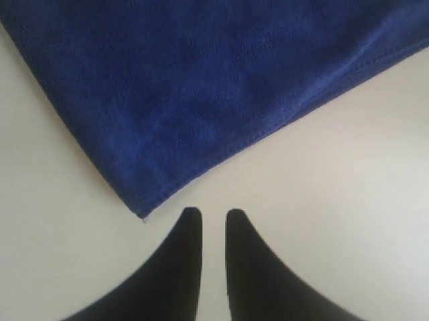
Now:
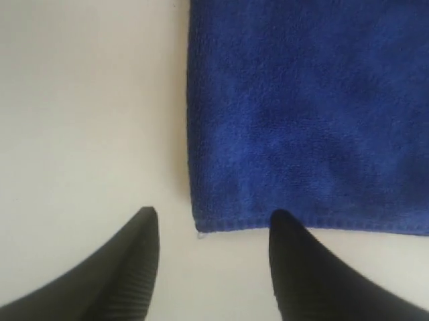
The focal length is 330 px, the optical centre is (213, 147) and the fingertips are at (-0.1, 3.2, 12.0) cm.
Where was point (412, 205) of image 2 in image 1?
[266, 110]
